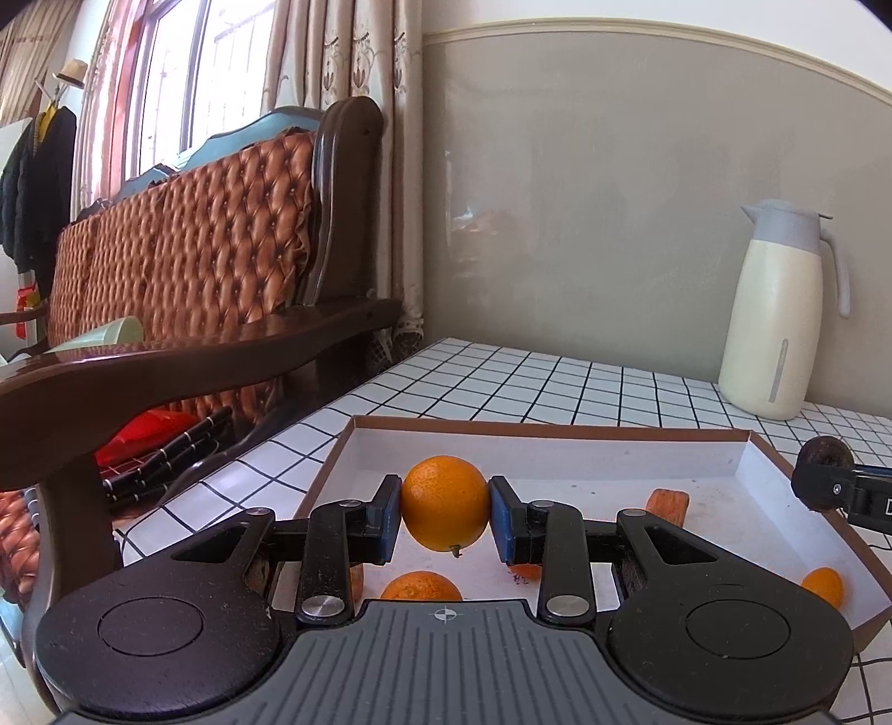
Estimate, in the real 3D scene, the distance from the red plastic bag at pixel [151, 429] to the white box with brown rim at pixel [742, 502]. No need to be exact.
74 centimeters

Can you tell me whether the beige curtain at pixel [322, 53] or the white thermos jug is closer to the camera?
the white thermos jug

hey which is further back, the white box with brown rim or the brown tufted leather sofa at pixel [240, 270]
the brown tufted leather sofa

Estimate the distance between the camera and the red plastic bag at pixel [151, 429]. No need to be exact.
53 centimeters

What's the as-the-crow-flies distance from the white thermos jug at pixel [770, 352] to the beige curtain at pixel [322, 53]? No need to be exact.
85 centimeters

